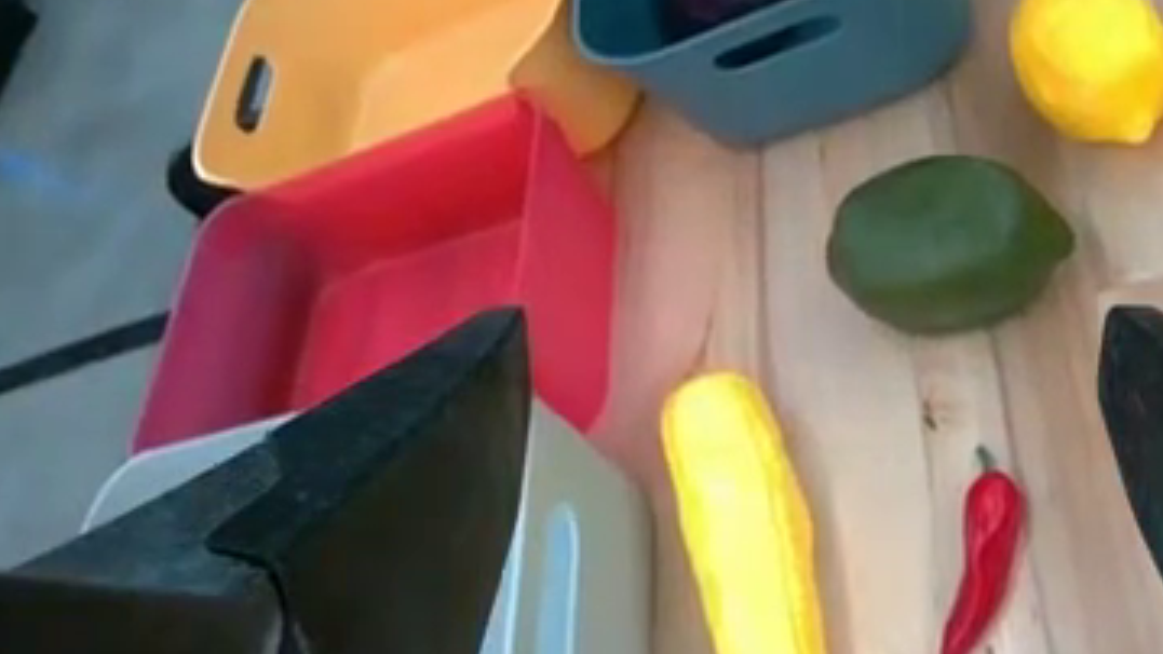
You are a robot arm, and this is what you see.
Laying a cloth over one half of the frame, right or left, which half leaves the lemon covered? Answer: Right
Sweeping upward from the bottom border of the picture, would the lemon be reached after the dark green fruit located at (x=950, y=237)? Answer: Yes
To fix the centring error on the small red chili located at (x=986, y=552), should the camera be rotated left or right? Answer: Right
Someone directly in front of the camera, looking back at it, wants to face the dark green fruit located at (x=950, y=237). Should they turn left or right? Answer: Left
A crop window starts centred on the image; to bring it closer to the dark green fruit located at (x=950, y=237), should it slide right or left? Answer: Right
